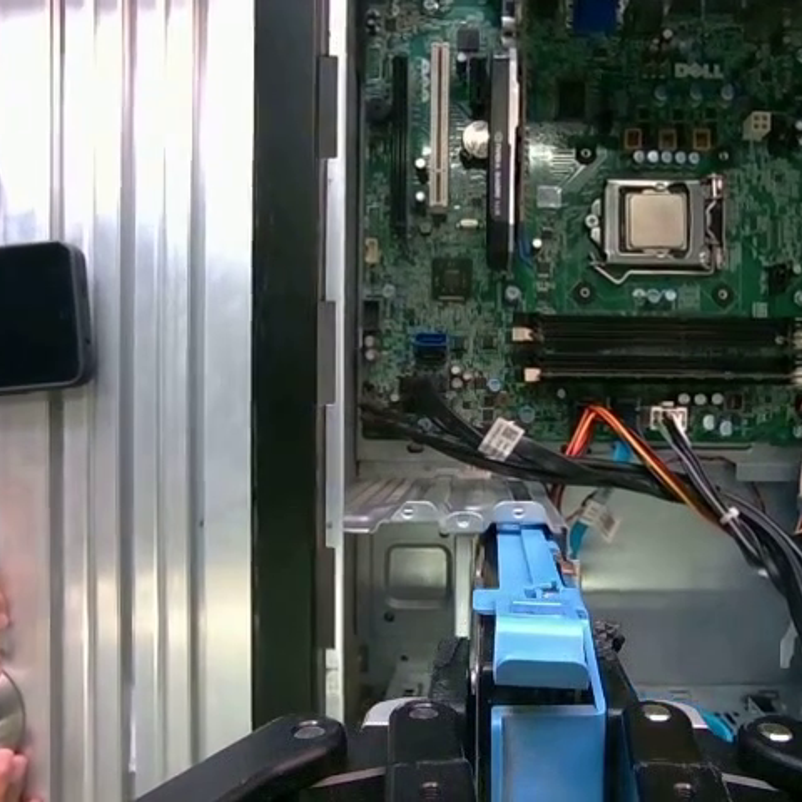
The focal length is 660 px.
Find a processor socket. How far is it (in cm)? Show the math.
Position in the image: (655, 226)
Edge pixels: (589, 232), (722, 226)
Apparent span = √((722 − 589)² + (232 − 226)²) = 133 px
True span ≈ 7.3 cm
Depth = focal length × true span / apparent span = 660 × 7.3 / 133 = 36.2 cm
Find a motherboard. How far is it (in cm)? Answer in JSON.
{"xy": [592, 167], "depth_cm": 35.5}
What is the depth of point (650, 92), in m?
0.354
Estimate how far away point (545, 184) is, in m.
0.355
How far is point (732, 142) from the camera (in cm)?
35.5
